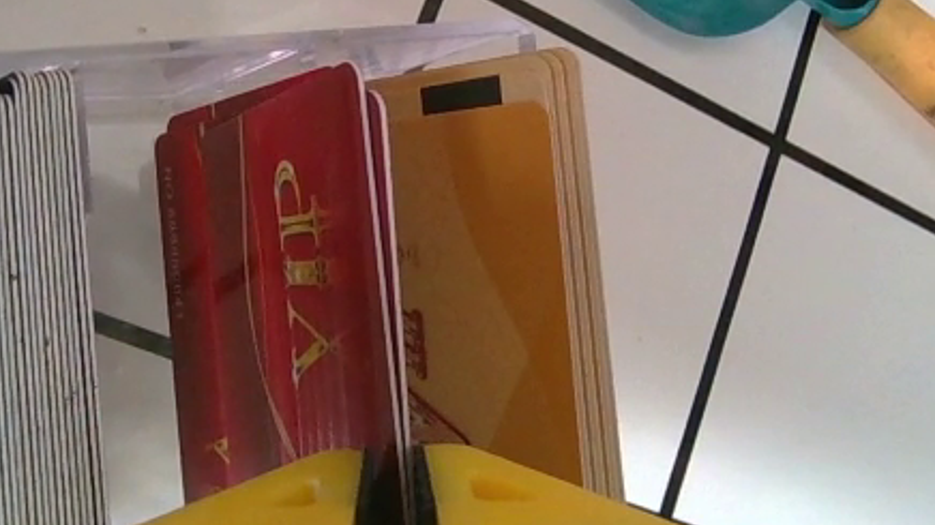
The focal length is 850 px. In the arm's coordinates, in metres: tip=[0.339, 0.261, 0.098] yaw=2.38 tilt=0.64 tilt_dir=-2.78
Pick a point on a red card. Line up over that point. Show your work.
Red card: at (292, 301)
Going straight down, the gripper lands at: (395, 492)
Gap right in the image ≈ -0.009 m
Gap up in the image ≈ 0.021 m
Image right, in the arm's axes = (cos(yaw), sin(yaw)) = (cos(2.38), sin(2.38)) = (-0.724, 0.690)
Image up, in the arm's axes = (-sin(yaw), cos(yaw)) = (-0.690, -0.724)
Move = gap right × image right + gap up × image up = -0.009 × (-0.724, 0.690) + 0.021 × (-0.690, -0.724) = (-0.008, -0.021) m
New position = tip + move = (0.339, 0.261) + (-0.008, -0.021) = (0.331, 0.240) m
Distance to move = √((-0.008)² + (-0.021)²) = 0.022 m
Already lined up (within 0.02 m)? 0.022 ≥ 0.02, so no
